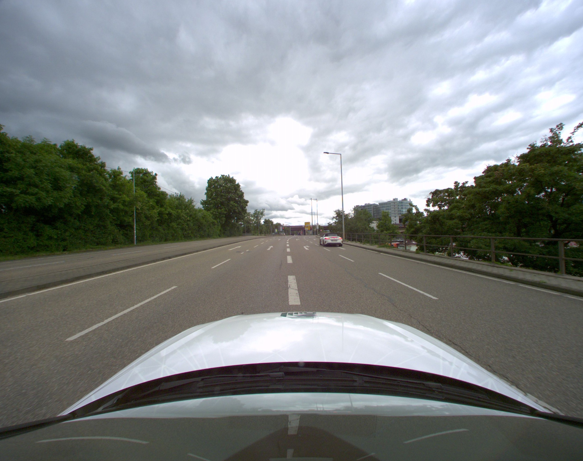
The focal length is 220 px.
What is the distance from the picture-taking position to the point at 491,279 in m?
6.54

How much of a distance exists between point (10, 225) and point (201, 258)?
40.2 ft

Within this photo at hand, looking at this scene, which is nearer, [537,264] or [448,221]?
[537,264]

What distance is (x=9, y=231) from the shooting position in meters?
13.3

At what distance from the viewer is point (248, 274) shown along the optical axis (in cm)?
766

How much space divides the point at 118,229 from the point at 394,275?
1094 inches

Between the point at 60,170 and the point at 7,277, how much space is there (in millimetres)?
10879

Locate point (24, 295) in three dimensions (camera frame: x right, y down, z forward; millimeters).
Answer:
(-6600, 1590, 5317)

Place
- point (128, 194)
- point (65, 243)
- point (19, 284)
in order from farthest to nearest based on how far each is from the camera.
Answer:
point (128, 194), point (65, 243), point (19, 284)

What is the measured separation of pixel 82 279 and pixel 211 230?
40.1 meters

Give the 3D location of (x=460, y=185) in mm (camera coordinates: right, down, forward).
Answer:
(11789, -3098, 15584)

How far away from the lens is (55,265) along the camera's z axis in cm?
1014

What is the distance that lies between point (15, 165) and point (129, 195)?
29.0 ft

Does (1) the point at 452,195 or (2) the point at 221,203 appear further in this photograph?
(2) the point at 221,203

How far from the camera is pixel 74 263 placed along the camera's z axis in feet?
35.8

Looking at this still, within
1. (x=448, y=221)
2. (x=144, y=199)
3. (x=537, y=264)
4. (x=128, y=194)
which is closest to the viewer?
(x=537, y=264)

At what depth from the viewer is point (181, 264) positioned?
1012cm

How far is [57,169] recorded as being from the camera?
14.4m

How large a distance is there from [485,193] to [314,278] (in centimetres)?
965

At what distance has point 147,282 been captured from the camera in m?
6.61

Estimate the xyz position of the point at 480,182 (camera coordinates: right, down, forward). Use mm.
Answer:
(9817, -2447, 11612)

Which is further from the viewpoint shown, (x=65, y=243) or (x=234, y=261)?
(x=65, y=243)

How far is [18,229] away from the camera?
13.9 metres
